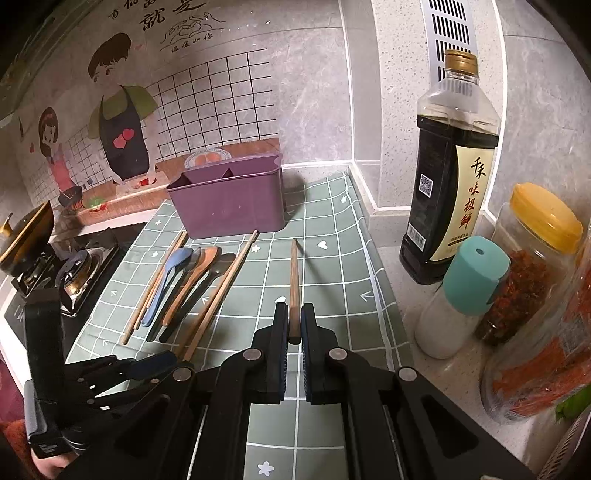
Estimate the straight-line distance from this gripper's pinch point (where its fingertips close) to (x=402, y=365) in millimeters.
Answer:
132

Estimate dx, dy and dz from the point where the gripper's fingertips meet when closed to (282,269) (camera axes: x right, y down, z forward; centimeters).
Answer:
(-1.7, -1.2, 17.4)

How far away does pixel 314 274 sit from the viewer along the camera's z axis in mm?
290

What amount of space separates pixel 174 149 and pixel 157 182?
0.109 metres

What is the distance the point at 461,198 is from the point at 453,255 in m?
0.083

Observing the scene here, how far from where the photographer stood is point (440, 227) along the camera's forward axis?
0.197m

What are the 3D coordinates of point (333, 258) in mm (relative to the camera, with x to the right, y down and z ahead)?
(52, 10, 306)

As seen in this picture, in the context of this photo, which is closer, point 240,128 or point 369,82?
point 369,82

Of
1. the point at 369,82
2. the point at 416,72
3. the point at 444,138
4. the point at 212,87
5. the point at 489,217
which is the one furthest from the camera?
the point at 212,87

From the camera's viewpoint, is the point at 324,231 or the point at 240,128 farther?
the point at 240,128

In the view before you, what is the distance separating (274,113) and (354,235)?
282 millimetres

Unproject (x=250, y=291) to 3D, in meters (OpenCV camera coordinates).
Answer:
(-0.056, 0.051, 0.280)

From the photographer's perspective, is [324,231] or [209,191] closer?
[209,191]

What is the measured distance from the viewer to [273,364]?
74 mm

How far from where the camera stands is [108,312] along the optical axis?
26.5 cm

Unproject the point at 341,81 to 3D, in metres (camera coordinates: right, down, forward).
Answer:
(0.088, -0.317, 0.332)

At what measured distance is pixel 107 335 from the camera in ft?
0.757

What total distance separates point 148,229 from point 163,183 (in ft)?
0.468

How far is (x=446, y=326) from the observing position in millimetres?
156

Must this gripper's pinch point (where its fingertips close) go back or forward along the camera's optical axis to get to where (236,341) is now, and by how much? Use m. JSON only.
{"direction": "forward", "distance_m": 0.097}

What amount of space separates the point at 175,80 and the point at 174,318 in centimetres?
45.3

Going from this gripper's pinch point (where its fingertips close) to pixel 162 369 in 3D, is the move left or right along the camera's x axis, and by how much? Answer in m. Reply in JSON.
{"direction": "left", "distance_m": 0.130}

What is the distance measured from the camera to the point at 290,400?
0.172m

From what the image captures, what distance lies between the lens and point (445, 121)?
0.462ft

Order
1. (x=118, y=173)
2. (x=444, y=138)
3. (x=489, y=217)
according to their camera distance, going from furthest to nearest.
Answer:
(x=118, y=173), (x=489, y=217), (x=444, y=138)

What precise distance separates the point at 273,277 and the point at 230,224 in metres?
0.127

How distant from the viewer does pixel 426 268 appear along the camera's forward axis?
9.30 inches
